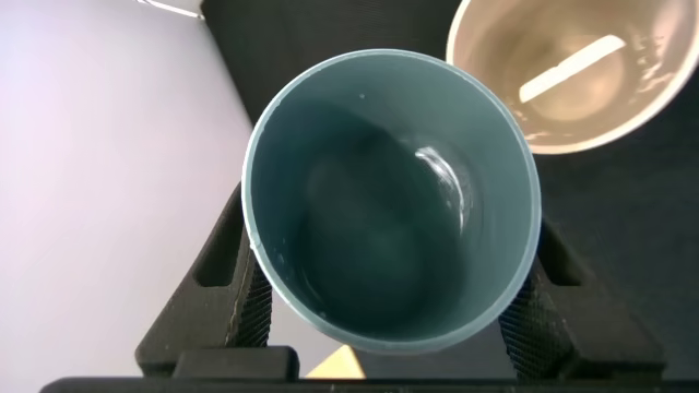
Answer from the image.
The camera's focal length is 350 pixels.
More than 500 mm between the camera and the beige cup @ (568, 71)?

no

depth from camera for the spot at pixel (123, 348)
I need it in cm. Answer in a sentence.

The camera sees the spot at pixel (123, 348) at a depth of 23.4 cm.

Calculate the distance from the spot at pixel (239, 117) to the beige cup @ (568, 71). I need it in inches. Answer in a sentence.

The straight-line distance between the spot at pixel (239, 117) and the beige cup @ (568, 71) is 11.8 in.

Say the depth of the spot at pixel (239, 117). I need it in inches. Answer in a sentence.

The camera is separated from the spot at pixel (239, 117) by 14.9 in.

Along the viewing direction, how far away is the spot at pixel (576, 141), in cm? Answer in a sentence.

In this image, the depth of the spot at pixel (576, 141) is roughly 13.3 cm.

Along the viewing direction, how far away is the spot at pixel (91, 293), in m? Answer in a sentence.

Relative to the camera, the spot at pixel (91, 293) sits at a depth of 0.235 m.

